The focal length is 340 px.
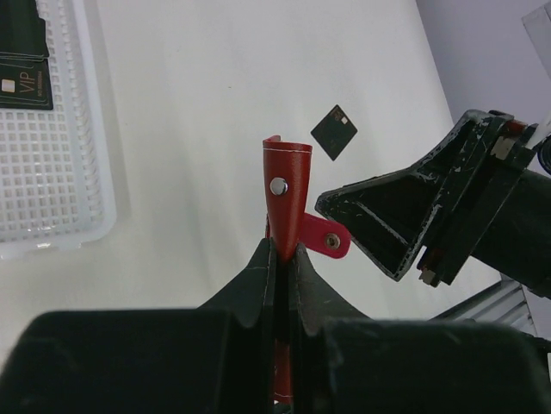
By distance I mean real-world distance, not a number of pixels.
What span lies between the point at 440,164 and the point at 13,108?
334 millimetres

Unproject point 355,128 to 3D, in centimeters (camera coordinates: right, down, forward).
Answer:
(11.8, -12.3, 52.6)

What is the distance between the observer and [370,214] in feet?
0.70

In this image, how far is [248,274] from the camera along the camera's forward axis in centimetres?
10.2

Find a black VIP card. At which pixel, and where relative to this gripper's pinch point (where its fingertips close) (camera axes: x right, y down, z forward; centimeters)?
(21, 53), offset (-22.7, -15.4, 14.2)

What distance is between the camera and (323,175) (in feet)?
1.53

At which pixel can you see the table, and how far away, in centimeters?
(334, 132), 49.9 centimeters

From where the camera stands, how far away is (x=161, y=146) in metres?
0.35

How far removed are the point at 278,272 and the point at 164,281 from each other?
0.801 ft

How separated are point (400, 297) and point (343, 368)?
1.671 feet

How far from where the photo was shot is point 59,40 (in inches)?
12.40

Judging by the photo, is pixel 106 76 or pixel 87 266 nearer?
pixel 87 266

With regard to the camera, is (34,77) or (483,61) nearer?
(34,77)

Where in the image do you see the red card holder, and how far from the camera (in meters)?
[284, 194], 0.119 meters

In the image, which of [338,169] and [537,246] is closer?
[537,246]

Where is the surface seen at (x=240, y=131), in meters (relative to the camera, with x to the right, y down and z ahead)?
(-0.048, -0.092, 0.410)

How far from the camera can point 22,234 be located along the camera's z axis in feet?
0.89

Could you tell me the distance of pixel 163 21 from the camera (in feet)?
1.27

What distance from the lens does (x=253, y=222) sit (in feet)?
1.28

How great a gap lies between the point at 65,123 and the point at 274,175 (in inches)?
10.83
